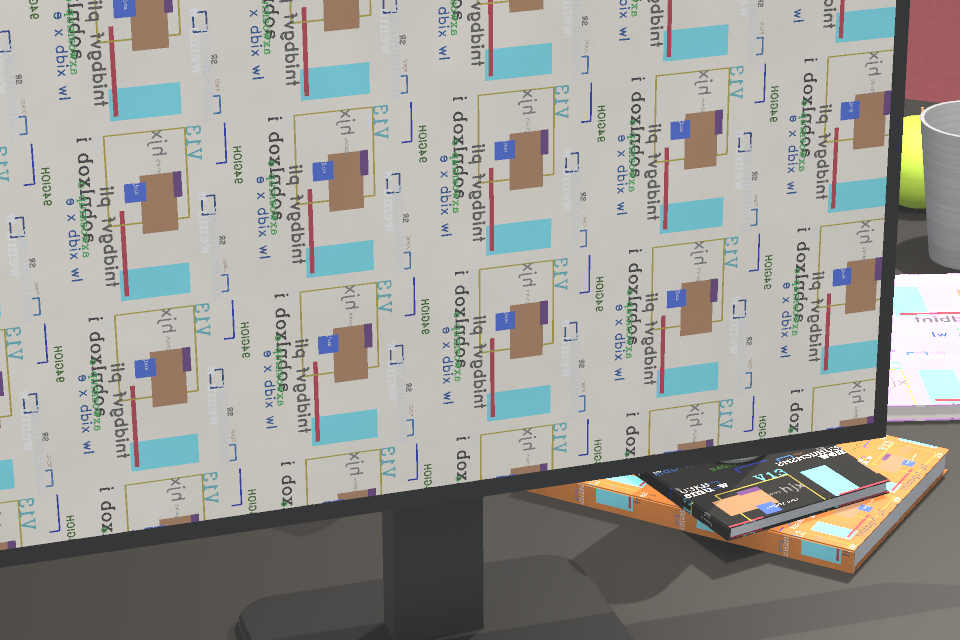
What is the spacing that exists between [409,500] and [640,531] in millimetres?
243

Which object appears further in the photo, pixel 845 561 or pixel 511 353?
pixel 845 561

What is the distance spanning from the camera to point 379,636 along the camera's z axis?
1.75 meters

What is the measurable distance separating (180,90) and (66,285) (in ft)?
0.41

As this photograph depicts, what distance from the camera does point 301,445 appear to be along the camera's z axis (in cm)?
166.7

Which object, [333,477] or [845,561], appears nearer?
[333,477]

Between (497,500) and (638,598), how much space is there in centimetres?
15.7

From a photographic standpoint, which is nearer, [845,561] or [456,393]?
[456,393]

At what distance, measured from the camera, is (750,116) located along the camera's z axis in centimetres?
166.9

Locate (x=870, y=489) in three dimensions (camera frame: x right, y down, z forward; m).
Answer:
(0.252, 0.109, 1.900)

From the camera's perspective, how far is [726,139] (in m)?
1.67

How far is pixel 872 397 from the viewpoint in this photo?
1769mm

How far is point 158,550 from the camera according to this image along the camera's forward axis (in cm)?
187.6

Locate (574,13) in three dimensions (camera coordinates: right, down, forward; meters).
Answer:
(0.052, -0.168, 1.612)

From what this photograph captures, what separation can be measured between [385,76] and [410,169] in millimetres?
57

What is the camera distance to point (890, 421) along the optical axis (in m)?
2.04

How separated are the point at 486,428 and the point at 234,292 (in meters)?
0.18

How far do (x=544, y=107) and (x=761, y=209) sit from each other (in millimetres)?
153

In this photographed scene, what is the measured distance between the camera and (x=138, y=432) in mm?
1633

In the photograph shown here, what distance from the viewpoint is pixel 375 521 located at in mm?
1910

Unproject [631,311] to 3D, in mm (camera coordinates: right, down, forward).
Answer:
(87, -5, 1696)
